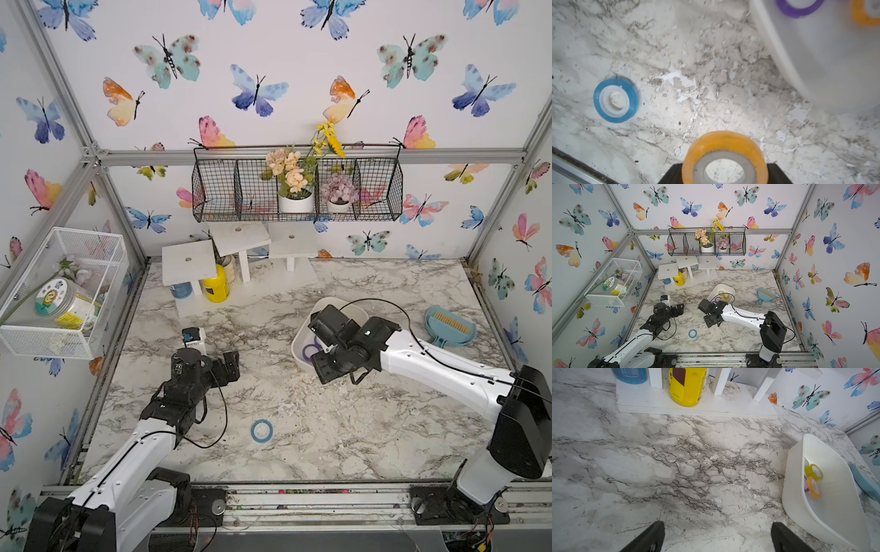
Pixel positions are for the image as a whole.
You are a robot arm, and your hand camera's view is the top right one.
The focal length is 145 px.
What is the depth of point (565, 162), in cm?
20.5
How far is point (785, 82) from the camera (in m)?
0.182
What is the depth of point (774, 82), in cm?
18.2
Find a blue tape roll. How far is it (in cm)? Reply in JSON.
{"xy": [599, 101], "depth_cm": 18.5}
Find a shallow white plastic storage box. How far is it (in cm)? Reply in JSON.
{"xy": [826, 63], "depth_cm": 17.3}
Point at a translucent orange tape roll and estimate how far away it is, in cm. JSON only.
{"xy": [722, 142], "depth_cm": 7.8}
